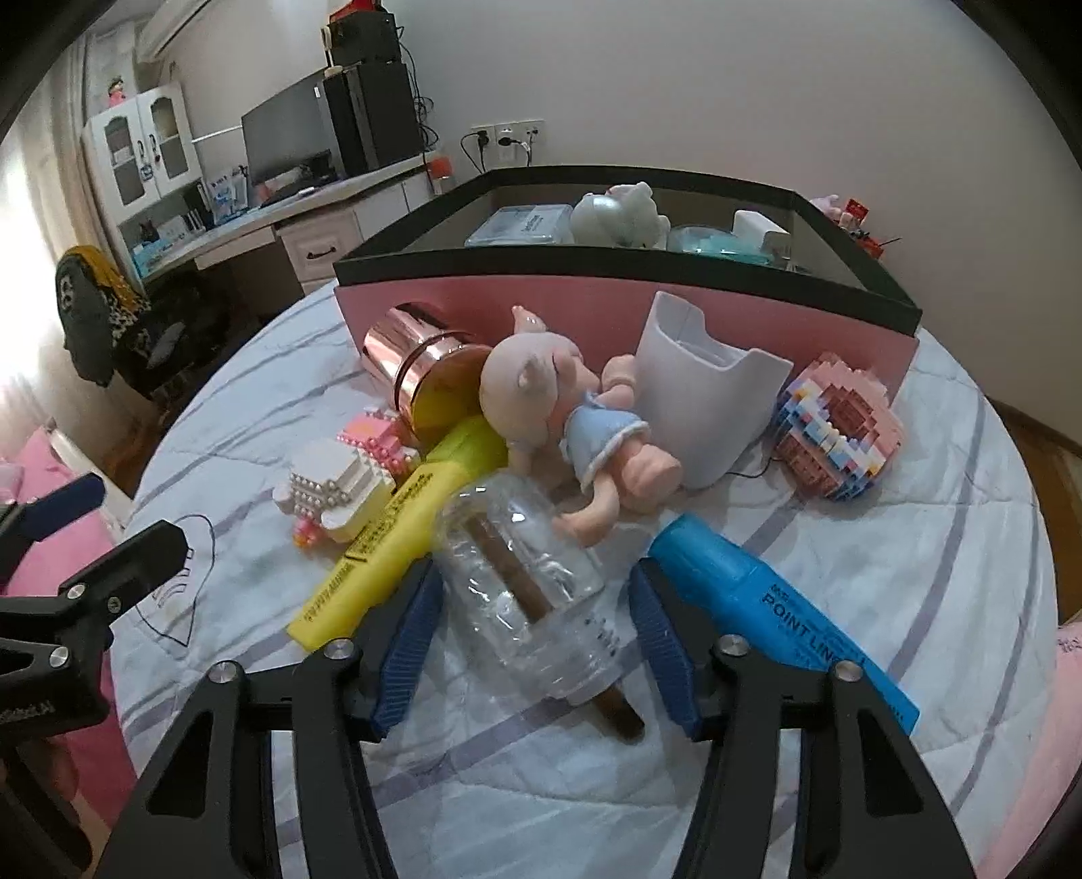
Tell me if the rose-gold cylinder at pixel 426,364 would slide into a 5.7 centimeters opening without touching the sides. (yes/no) yes
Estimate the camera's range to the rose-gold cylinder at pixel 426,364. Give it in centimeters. approx. 13.9 centimeters
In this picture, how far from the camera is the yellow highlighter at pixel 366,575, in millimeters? approx. 102 millimeters
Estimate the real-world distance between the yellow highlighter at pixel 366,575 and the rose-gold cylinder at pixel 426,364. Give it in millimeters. approx. 74 millimeters
